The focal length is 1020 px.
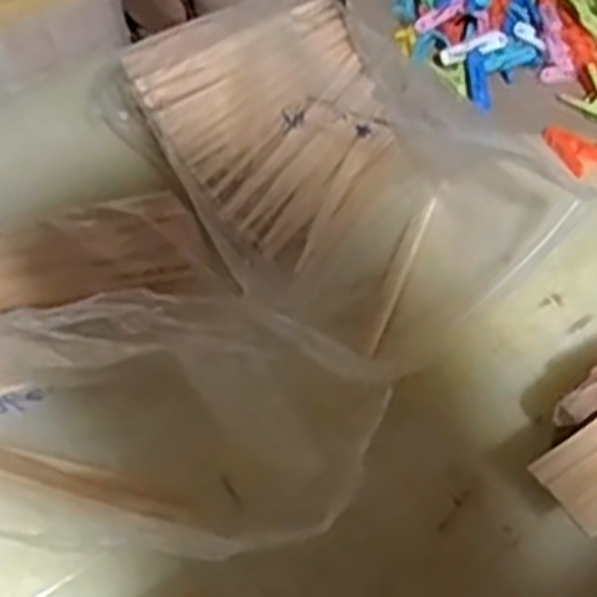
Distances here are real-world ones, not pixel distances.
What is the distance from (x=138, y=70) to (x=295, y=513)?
0.389m

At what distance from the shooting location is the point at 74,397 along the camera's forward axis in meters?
0.688

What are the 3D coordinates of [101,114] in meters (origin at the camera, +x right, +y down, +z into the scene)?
(-0.166, -0.154, 0.886)

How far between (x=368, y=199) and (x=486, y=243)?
101 mm

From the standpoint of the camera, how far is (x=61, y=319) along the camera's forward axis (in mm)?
499

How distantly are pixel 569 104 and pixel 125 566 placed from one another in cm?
53.2

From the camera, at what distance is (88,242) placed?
0.723m

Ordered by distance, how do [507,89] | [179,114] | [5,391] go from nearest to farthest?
1. [5,391]
2. [179,114]
3. [507,89]

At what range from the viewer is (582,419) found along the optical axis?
0.586 meters

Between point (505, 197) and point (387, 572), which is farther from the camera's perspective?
point (505, 197)

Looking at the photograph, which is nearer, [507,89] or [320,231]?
[320,231]

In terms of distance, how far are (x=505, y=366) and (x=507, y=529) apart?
0.121m

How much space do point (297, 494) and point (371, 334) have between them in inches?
5.64

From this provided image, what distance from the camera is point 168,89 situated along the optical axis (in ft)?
2.588

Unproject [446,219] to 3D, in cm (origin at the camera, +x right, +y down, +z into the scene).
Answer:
(11.4, -6.0, 78.8)

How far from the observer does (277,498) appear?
61.4cm

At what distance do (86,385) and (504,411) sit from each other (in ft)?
0.918

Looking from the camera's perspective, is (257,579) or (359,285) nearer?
(257,579)

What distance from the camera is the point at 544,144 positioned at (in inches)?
32.39

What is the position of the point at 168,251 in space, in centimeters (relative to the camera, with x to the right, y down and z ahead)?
(-8.8, -3.2, 70.3)

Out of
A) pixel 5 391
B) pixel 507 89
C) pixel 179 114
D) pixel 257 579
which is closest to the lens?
pixel 257 579

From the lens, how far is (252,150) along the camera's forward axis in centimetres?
77.8

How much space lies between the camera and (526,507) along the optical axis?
0.614 meters
